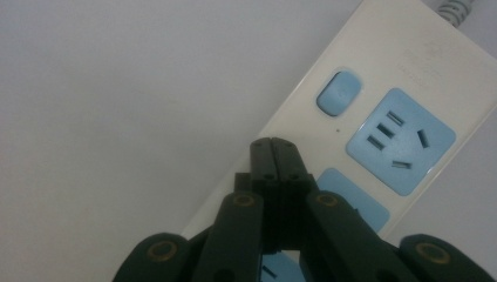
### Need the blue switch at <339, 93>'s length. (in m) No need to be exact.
0.02 meters.

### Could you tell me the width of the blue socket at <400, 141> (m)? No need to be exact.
0.03 meters.

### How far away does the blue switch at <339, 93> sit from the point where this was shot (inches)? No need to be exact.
4 inches.

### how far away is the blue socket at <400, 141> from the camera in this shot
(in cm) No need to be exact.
11 centimeters.

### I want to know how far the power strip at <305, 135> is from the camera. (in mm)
109 millimeters.

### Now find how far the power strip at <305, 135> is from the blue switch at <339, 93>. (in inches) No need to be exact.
1 inch.

